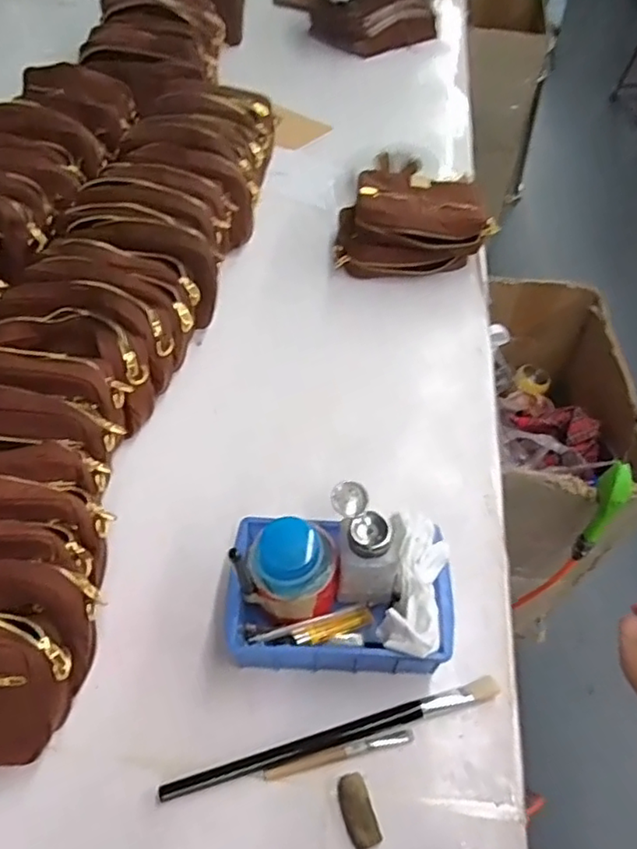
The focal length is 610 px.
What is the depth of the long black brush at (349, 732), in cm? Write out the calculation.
Opposite edges: (158, 798), (498, 684)
True span across the view ≈ 30.8 cm
Apparent span = √((498 - 158)² + (798 - 684)²) = 359 px
Depth = focal length × true span / apparent span = 610 × 30.8 / 359 = 52.3 cm
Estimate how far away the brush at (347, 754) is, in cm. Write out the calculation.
Opposite edges: (263, 775), (412, 733)
True span across the view ≈ 13.1 cm
Apparent span = √((412 - 263)² + (775 - 733)²) = 155 px
Depth = focal length × true span / apparent span = 610 × 13.1 / 155 = 51.6 cm
